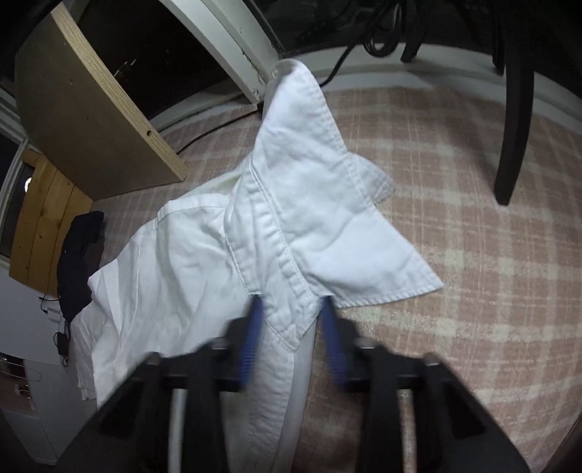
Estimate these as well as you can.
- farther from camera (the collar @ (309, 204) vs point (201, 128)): point (201, 128)
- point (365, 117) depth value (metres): 0.16
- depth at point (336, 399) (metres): 0.10
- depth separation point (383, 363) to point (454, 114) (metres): 0.06
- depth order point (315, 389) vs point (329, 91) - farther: point (329, 91)
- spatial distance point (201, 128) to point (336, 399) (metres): 0.33
